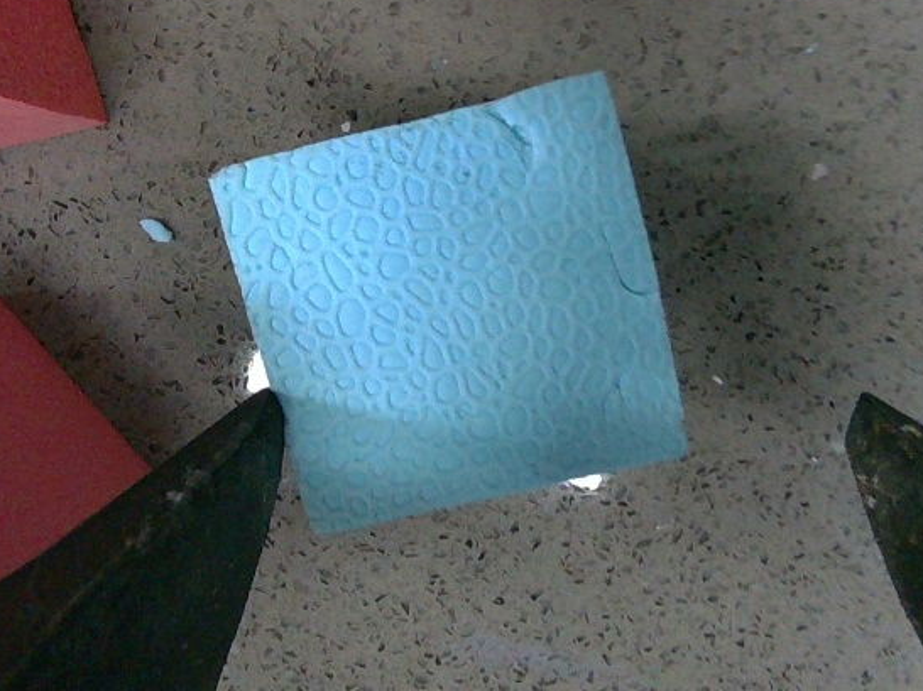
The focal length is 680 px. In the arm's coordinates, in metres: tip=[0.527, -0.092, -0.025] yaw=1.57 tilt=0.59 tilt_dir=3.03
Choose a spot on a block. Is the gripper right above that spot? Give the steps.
Block: at (448, 276)
Where the gripper would land: (565, 417)
Offset right in the image ≈ -0.018 m
Offset up in the image ≈ 0.020 m
Image right, in the arm's axes = (cos(yaw), sin(yaw)) = (cos(1.57), sin(1.57)) = (0.001, 1.000)
Image up, in the arm's axes = (-sin(yaw), cos(yaw)) = (-1.000, 0.001)
Move = offset right * image right + offset up * image up = -0.018 * (0.001, 1.000) + 0.020 * (-1.000, 0.001) = (-0.020, -0.018) m
Goal = tip + move = (0.527, -0.092) + (-0.020, -0.018) = (0.507, -0.110) m
Distance to move = sqrt((-0.020)^2 + (-0.018)^2) = 0.027 m
Lined up (within 0.02 m)? 0.027 >= 0.02, so no
